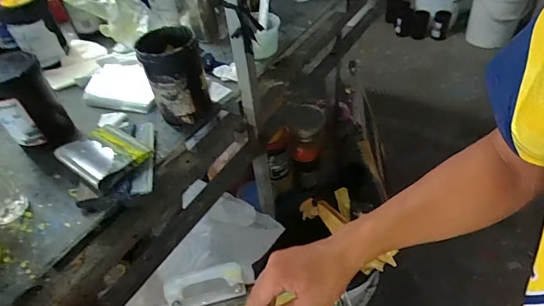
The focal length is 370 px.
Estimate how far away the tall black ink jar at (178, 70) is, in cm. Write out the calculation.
Edges: (158, 28), (198, 122)
Real size: about 18.8 cm
Size in pixels = sqrt((198 - 158)^2 + (122 - 28)^2) = 102 px
Depth = focal length * real size / size in pixels = 370 * 18.8 / 102 = 68.2 cm
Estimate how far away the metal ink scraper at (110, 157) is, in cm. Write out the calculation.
Edges: (68, 167), (152, 125)
Real size: about 15.9 cm
Size in pixels = sqrt((152 - 68)^2 + (167 - 125)^2) = 94 px
Depth = focal length * real size / size in pixels = 370 * 15.9 / 94 = 62.6 cm
